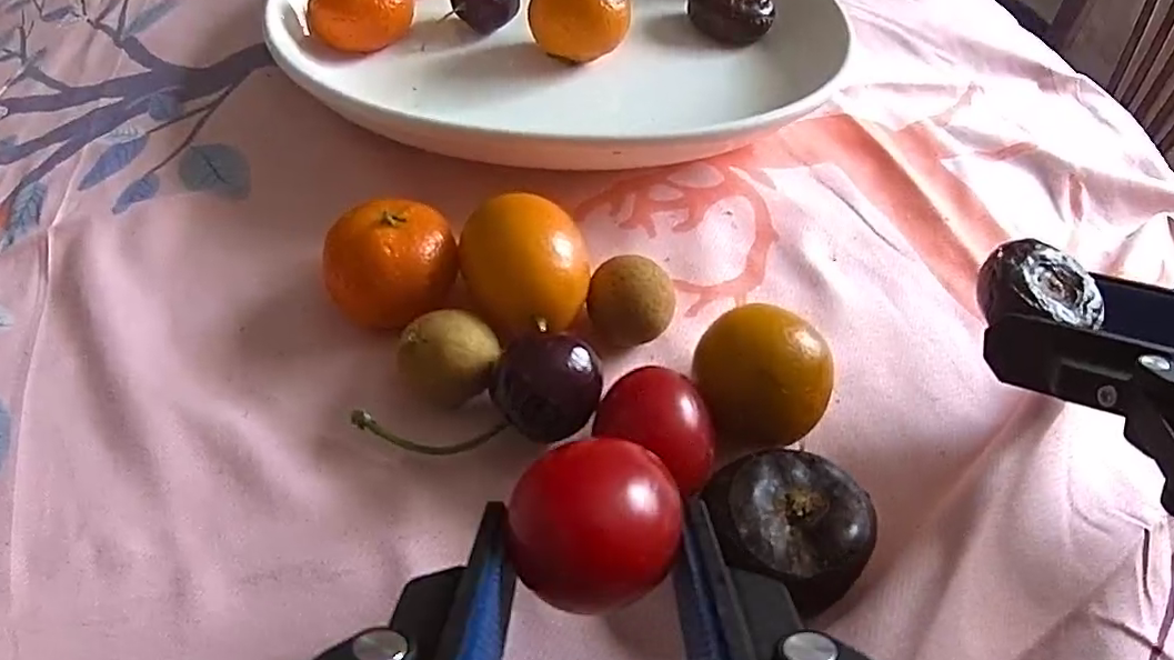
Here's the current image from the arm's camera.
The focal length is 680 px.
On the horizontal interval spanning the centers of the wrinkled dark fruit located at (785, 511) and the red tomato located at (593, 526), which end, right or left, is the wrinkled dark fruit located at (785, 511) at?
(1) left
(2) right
2

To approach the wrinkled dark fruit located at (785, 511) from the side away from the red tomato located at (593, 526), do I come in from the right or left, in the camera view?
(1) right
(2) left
1

